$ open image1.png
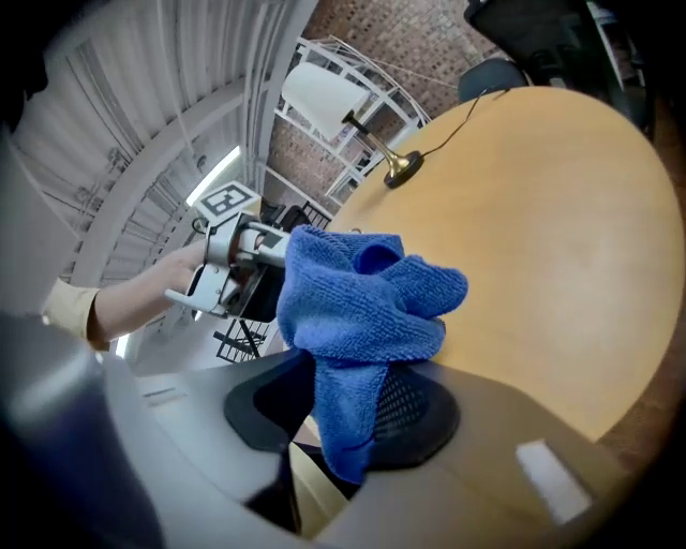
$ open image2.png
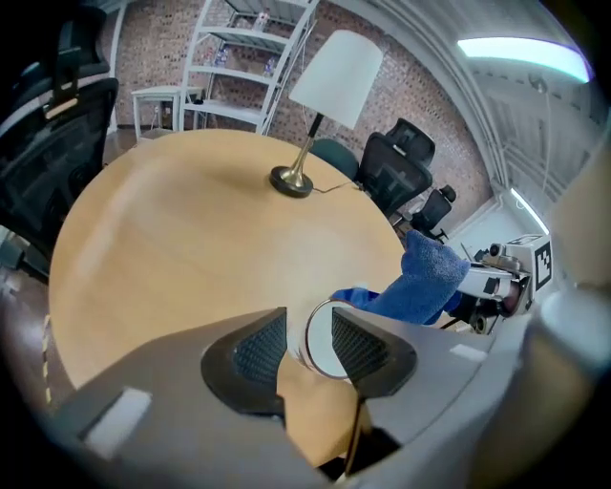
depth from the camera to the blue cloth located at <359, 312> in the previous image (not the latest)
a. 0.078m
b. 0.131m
a. 0.078m
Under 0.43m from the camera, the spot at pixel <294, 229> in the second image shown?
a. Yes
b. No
a. Yes
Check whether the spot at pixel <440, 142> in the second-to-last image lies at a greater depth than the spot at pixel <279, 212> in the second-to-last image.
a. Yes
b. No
b. No
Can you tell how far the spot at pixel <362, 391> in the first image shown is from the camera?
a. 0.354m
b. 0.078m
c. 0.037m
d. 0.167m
b. 0.078m
